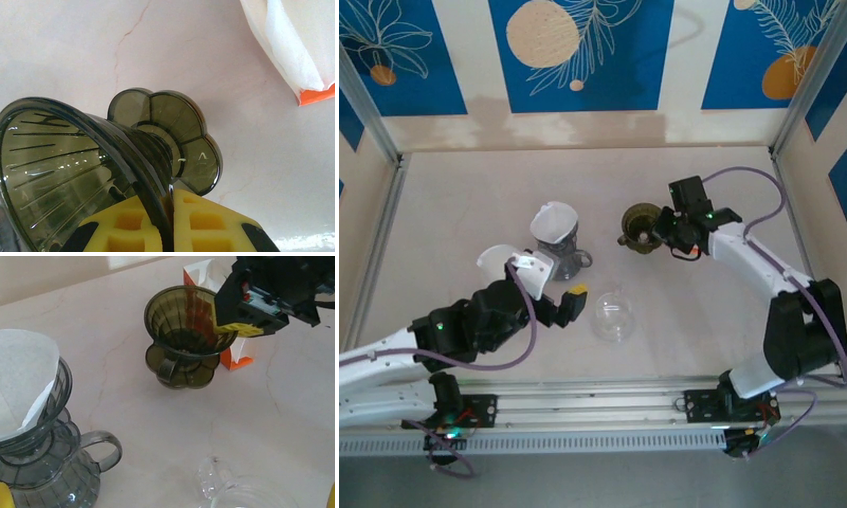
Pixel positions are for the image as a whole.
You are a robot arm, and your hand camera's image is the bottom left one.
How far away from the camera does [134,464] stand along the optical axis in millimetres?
387

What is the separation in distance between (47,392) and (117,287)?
1.623ft

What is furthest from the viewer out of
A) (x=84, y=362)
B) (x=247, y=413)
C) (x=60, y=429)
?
(x=84, y=362)

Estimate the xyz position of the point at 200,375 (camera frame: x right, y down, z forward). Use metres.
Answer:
(0.038, -0.007, 0.367)

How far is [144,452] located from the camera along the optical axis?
0.400 meters

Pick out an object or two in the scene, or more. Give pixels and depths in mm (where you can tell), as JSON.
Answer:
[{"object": "grey dripper", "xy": [60, 385], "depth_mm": 250}, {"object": "filter packet", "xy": [240, 353], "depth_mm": 513}, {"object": "glass server", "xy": [52, 486]}]

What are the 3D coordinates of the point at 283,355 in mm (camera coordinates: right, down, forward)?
(200, -45, 546)

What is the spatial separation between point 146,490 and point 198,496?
6.0 centimetres

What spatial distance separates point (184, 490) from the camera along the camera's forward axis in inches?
14.51

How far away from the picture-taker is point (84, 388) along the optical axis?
0.469 metres

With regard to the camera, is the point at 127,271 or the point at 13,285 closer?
the point at 13,285

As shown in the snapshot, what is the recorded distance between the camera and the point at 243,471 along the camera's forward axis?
389mm

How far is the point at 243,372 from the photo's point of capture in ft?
1.676

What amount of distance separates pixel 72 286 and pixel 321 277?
0.529 meters

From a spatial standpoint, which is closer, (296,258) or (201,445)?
(296,258)

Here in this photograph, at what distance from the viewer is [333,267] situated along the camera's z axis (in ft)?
0.842

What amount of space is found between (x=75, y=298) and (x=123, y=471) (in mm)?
397

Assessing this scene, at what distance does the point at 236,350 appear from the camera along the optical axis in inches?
19.70
